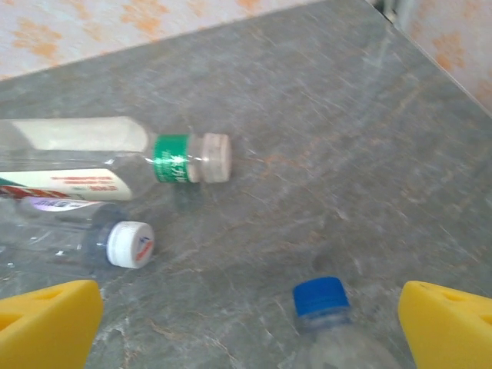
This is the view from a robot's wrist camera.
**Question:** How far is the fingertip position from the green label at [171, 146] (cm)?
**Answer:** ~16.7 cm

**Question:** How far ahead of the fingertips is the blue-capped bottle at [334, 344], measured along the gripper's pointing direction (cm)?
**Answer:** ~3.7 cm

**Question:** Which way to the blue-capped bottle at [334, 344] from the tool tip, left or right?
**Answer:** Right

**Question:** How far laterally do the gripper fingers have to travel to be aligned with the white label at [72, 184] (cm)?
**Answer:** Left: 13.6 cm

**Question:** How far is the blue-capped bottle at [334, 344] from the tool's pointing line, up or down, in the wrist camera image (cm)?
**Answer:** Down: 7.5 cm

**Question:** From the camera, how far is the white label at [72, 184] (cm)?
**Answer:** ~22.9 cm

